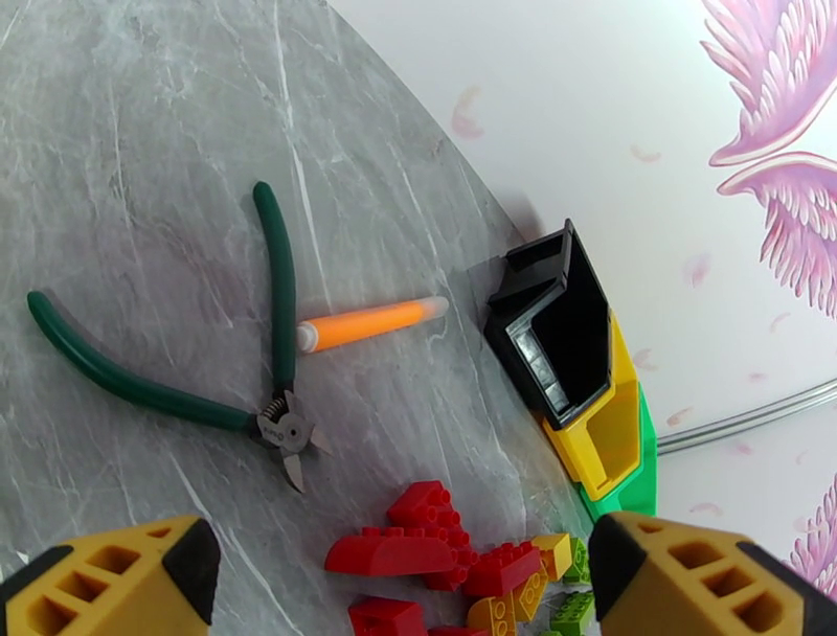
Where does the orange pen seen at (366, 322) sit, left or right, with respect to the gripper?
[1] left
[2] right
[1]

How far ahead of the fingertips, along the gripper's axis, is the orange pen seen at (366, 322)?
[1] 0.287 m
[2] 0.088 m
[3] 0.049 m
[4] 0.159 m
[4]

